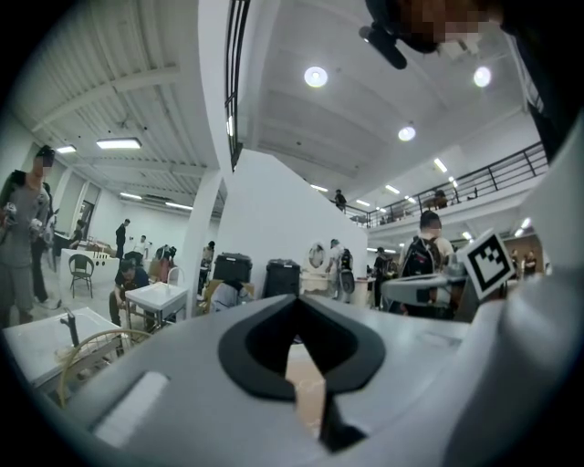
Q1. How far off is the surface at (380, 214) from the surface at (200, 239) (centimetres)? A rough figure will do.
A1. 686 centimetres

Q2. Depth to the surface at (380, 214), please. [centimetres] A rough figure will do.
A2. 584 centimetres

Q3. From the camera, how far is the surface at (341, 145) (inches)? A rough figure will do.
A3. 201 inches

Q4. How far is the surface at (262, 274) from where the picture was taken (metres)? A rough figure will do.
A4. 2.70 metres

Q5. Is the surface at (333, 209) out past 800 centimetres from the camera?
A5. no

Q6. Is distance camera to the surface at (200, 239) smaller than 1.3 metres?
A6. no

